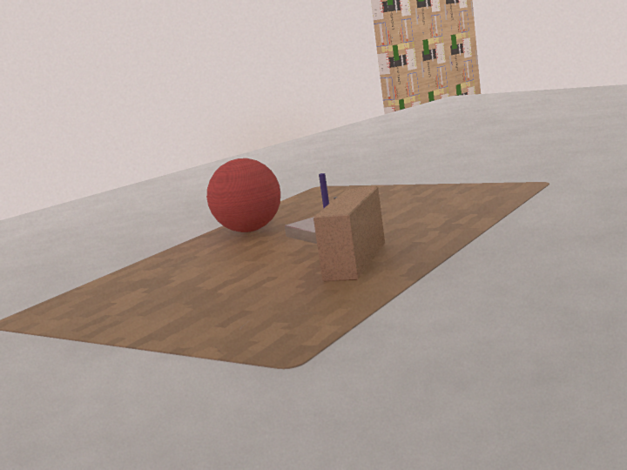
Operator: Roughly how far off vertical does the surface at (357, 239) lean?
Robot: 0°
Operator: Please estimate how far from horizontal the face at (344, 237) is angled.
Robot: 90°
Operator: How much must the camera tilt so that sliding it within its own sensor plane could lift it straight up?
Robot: 14°
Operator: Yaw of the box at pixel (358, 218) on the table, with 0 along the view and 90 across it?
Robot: 19°
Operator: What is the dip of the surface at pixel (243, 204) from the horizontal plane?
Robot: 86°
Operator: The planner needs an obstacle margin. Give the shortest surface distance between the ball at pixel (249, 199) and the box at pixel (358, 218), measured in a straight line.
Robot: 10 cm
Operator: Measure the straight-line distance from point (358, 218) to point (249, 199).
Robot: 17 cm
